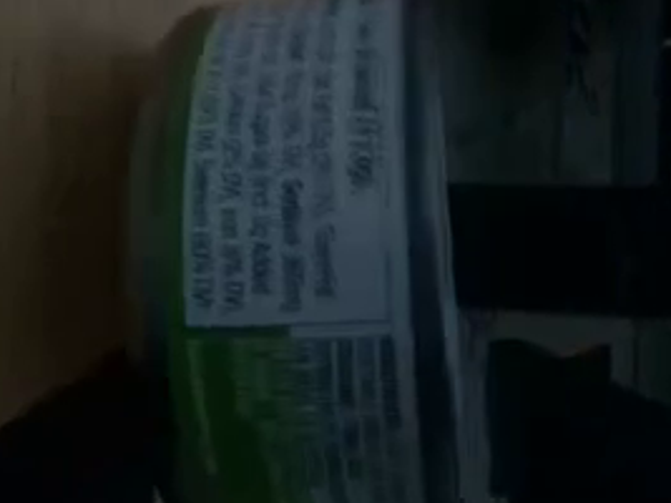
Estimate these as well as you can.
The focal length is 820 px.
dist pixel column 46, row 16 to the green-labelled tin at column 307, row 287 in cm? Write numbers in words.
Six centimetres
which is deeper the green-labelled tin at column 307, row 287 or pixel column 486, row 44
Pixel column 486, row 44
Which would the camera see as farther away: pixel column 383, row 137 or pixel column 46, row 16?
Pixel column 46, row 16
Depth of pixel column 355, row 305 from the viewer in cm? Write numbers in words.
Nine centimetres
